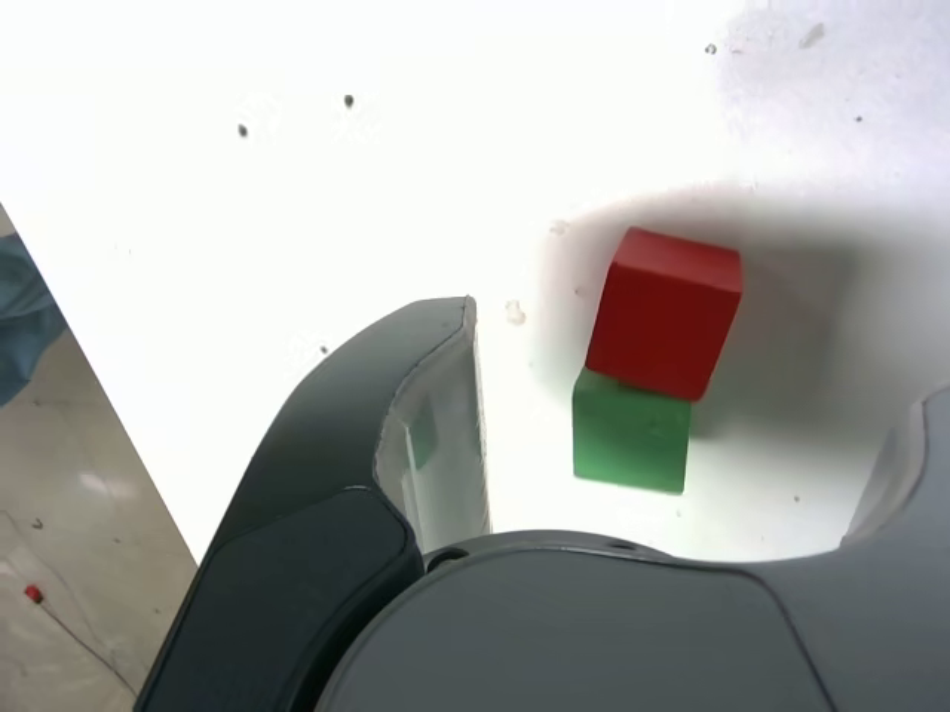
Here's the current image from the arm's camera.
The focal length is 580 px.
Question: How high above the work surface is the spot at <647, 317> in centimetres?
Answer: 4.0

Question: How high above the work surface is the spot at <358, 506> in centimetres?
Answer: 17.0

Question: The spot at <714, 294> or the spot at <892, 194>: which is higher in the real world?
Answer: spot at <714, 294>

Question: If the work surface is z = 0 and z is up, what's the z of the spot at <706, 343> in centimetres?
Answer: 4.0

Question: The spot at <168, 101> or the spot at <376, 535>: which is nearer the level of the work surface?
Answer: spot at <168, 101>

